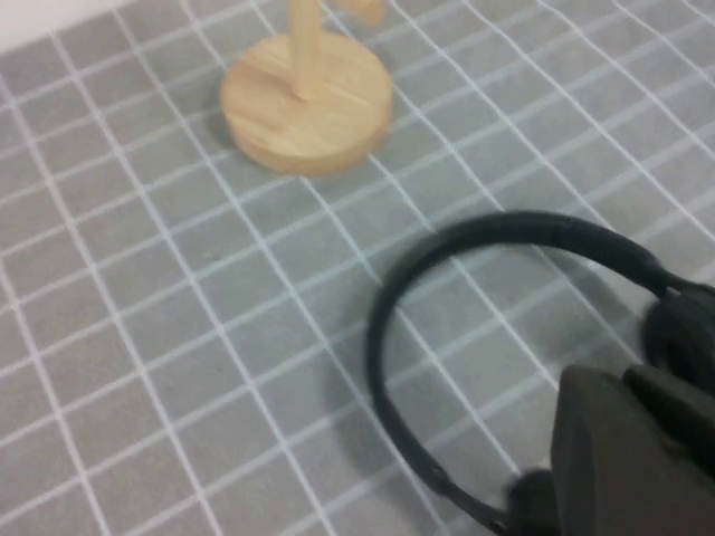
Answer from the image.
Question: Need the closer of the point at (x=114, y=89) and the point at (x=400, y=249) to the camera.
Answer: The point at (x=400, y=249)

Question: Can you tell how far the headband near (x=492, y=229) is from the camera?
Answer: 40.5 centimeters

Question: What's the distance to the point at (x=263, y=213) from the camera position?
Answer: 44.4 centimeters

